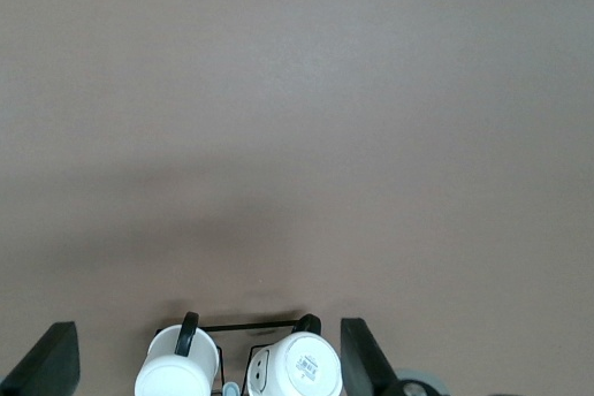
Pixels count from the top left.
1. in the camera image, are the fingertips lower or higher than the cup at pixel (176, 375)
Higher.
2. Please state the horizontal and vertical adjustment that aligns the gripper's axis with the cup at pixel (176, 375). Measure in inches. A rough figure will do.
Left by 2 inches, down by 8 inches.
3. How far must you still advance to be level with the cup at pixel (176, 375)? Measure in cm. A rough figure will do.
31 centimetres.
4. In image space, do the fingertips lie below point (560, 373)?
No.
